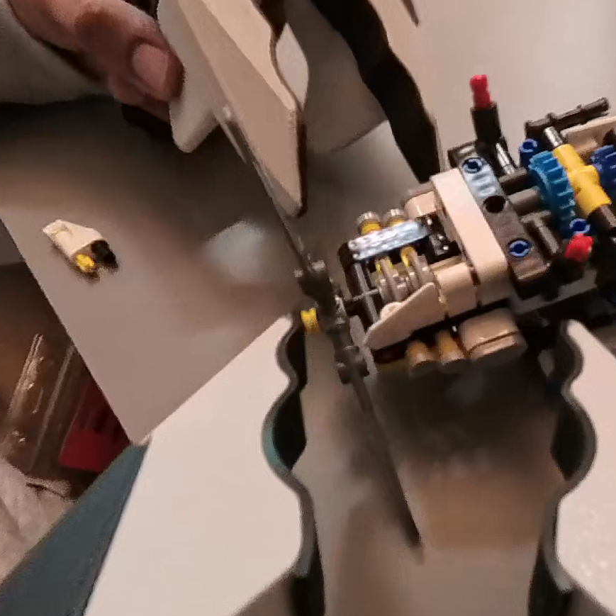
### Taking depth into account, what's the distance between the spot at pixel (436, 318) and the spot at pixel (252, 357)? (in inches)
About 2 in.

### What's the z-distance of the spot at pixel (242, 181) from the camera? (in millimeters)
About 263 mm.

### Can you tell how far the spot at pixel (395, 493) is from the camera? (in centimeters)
About 16 cm.

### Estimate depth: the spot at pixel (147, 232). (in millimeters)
About 257 mm.

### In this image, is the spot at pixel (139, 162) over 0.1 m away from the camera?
Yes.

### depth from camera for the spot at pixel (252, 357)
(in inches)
About 5 in.

